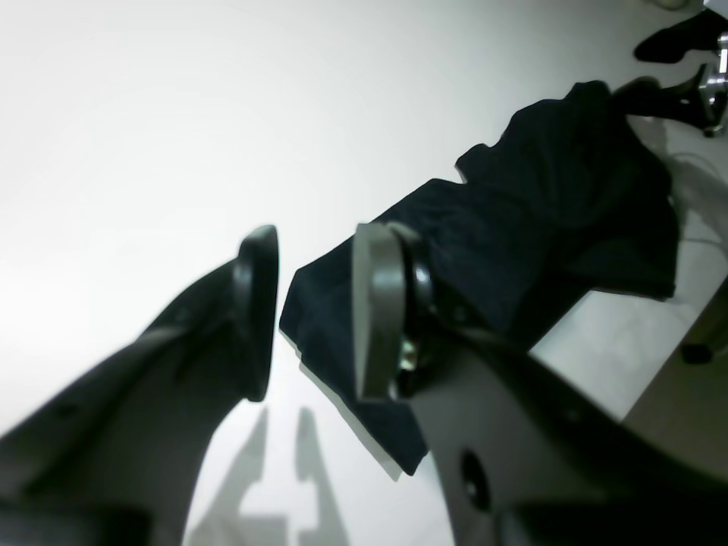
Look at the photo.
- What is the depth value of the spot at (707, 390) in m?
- Approx. 1.220 m.
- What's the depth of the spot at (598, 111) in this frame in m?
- Approx. 0.447 m.
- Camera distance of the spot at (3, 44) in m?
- Approx. 0.344 m.
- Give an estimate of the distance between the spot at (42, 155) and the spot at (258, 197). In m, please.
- Approx. 0.182 m.
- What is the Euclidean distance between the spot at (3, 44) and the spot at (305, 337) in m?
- Approx. 0.381 m.
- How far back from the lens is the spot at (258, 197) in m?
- Approx. 0.363 m.
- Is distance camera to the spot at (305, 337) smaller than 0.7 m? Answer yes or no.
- Yes.
